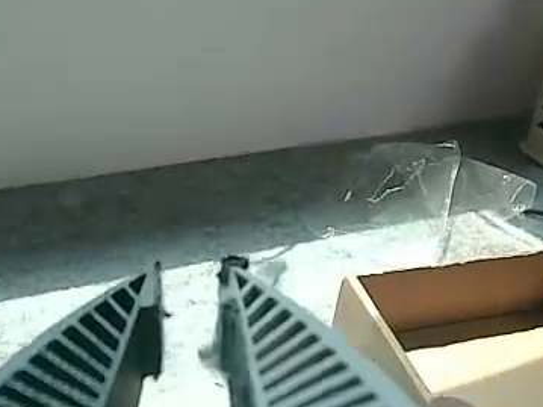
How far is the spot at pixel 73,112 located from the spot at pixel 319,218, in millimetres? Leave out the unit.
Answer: 193
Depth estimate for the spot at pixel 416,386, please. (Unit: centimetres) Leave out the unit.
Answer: 30.7
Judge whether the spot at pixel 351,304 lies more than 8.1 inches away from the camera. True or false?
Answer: true
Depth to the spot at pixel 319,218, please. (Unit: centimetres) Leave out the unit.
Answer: 49.8
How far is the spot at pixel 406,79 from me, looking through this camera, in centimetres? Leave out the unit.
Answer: 59.9
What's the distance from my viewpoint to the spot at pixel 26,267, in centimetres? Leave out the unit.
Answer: 41.0
